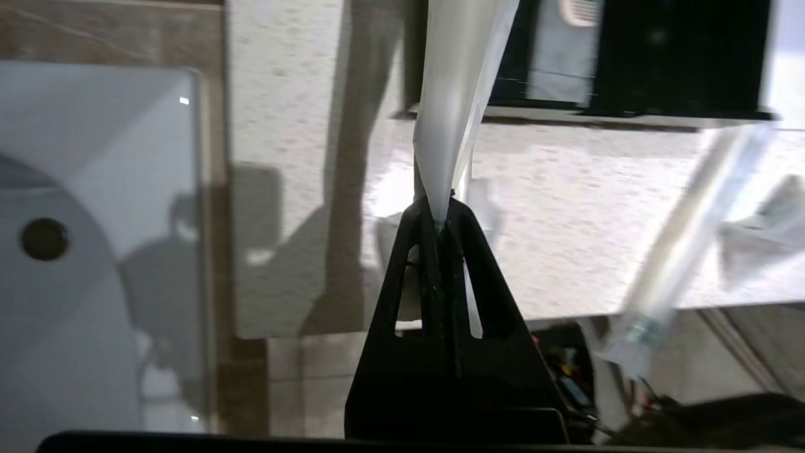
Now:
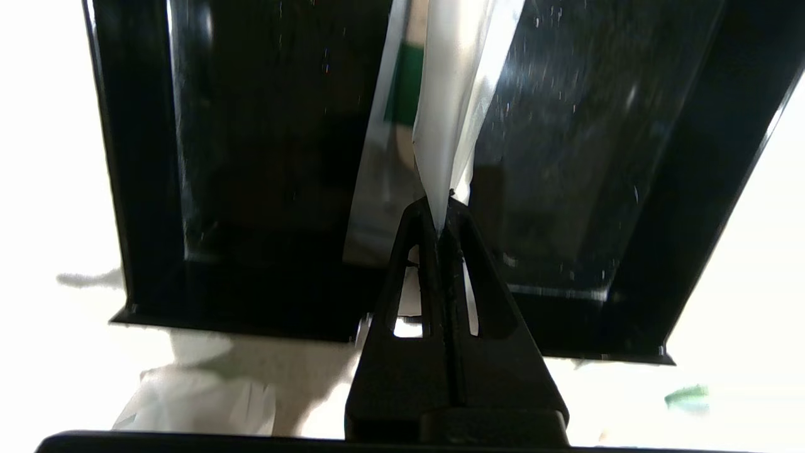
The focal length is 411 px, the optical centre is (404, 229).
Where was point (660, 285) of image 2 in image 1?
[749, 72]
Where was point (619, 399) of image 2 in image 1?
[736, 209]
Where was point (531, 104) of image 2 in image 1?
out of view
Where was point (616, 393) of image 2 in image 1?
[732, 204]
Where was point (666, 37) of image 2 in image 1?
out of view
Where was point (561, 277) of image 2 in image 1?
[674, 98]
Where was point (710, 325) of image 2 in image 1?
[781, 141]
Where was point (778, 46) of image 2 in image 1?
out of view
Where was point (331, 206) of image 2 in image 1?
[523, 50]
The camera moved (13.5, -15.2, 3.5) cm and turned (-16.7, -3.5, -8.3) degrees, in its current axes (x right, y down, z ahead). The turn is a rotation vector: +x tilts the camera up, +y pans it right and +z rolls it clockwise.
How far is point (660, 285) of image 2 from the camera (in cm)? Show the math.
In image 1: (749, 72)
Lens distortion: small
Corrected for the turn = (749, 72) rotated by (16.7, 3.5, 8.3) degrees = (890, -33)
Disparity in y = -33 - 285 = -318 px
Pixels from centre = -33 - 229 = -262 px
Depth = (focal length × move down - pixels from centre × move ahead) / disparity = (411 × (-15.2) - (-262) × 3.5) / (-318) = (-6247.2 - (-917)) / (-318) = -5330.2 / (-318) = 16.8 cm
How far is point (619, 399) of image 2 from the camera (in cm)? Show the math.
In image 1: (736, 209)
Lens distortion: small
Corrected for the turn = (736, 209) rotated by (16.7, 3.5, 8.3) degrees = (804, 136)
Disparity in y = 136 - 399 = -263 px
Pixels from centre = 136 - 229 = -93 px
Depth = (focal length × move down - pixels from centre × move ahead) / disparity = (411 × (-15.2) - (-93) × 3.5) / (-263) = (-6247.2 - (-325.5)) / (-263) = -5921.7 / (-263) = 22.5 cm
